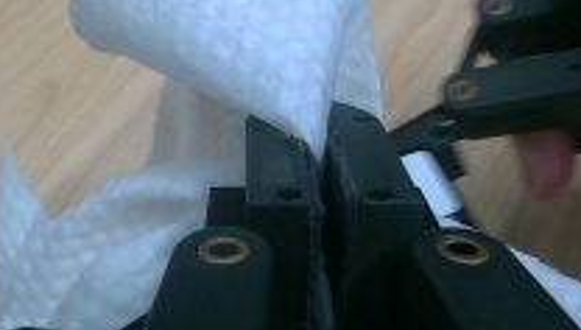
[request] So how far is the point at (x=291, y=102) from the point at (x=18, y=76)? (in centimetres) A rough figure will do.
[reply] 18 cm.
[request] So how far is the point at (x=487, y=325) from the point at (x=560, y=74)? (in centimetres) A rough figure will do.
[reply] 9 cm.
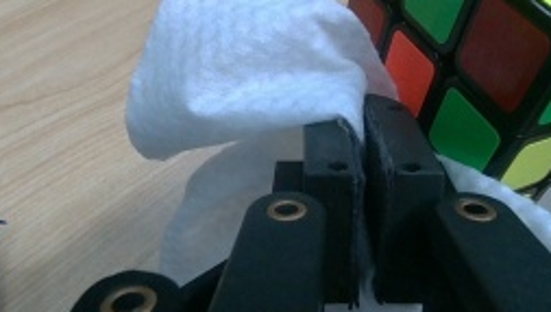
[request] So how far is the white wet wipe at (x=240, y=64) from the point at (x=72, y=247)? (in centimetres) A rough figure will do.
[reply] 11 cm.
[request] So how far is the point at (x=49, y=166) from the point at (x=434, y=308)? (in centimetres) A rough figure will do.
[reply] 17 cm.
